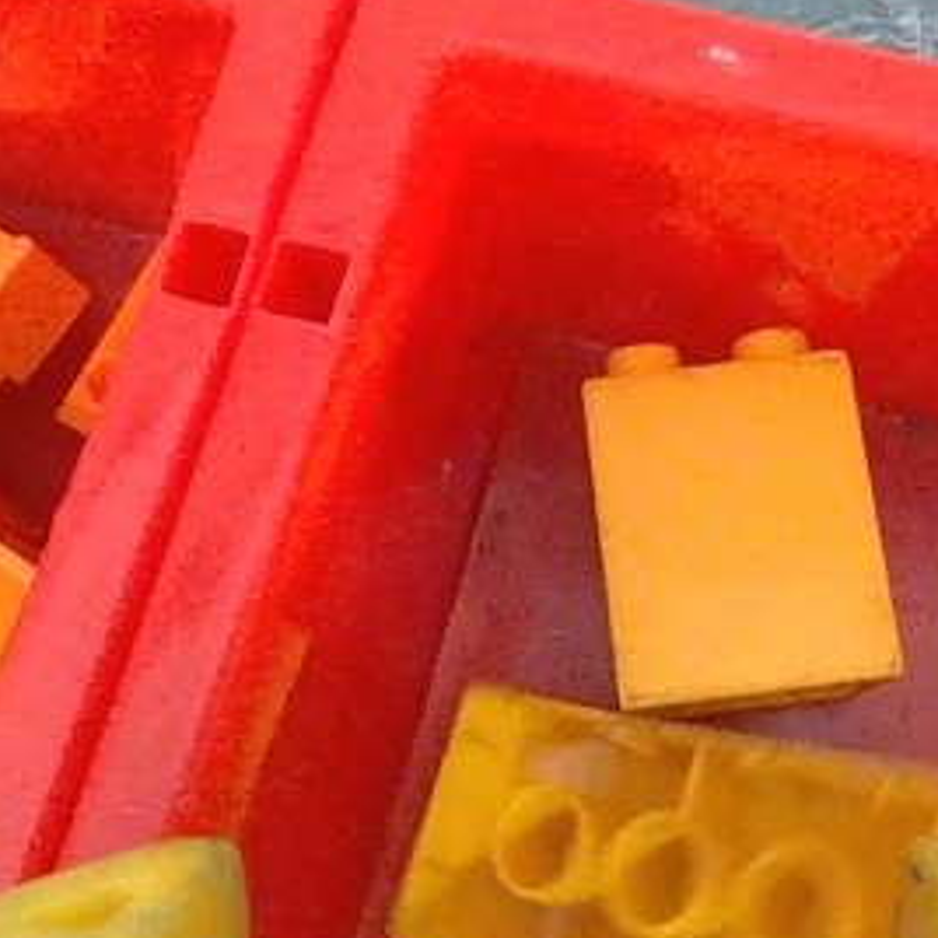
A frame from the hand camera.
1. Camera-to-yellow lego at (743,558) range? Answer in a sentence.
The camera is separated from the yellow lego at (743,558) by 15 centimetres.
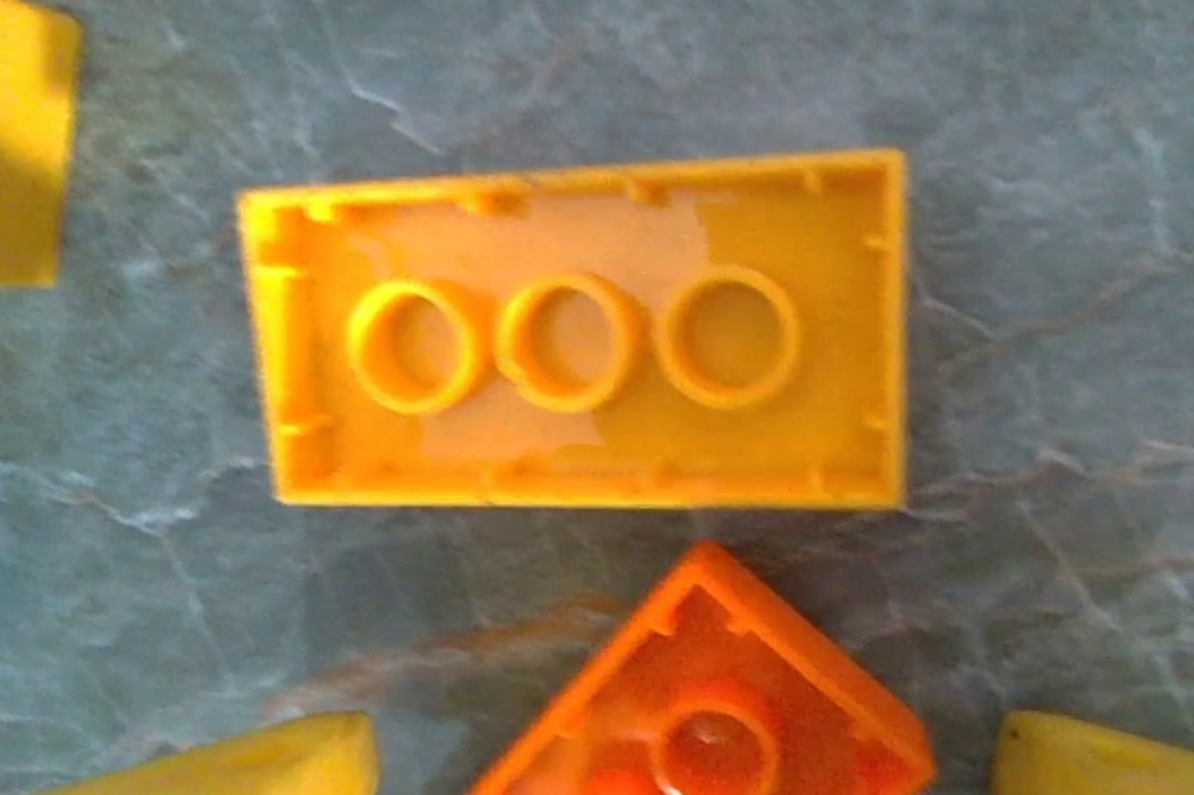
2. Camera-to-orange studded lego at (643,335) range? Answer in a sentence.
The camera is separated from the orange studded lego at (643,335) by 8 centimetres.
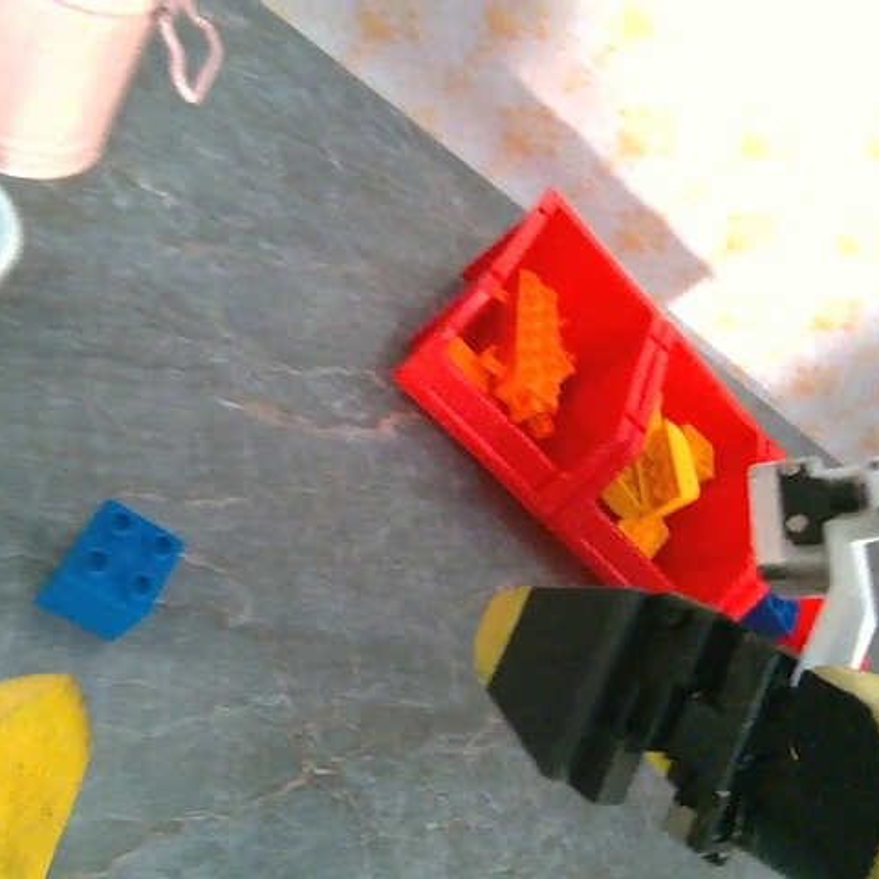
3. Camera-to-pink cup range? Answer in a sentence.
The camera is separated from the pink cup by 28 centimetres.
